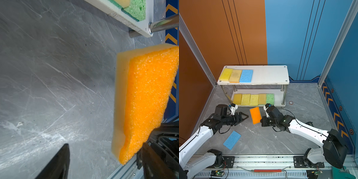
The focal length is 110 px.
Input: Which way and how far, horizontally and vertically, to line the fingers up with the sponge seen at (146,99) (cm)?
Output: 3.8 right and 3.0 up
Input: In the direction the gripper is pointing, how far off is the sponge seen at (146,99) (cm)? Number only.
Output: 2.6
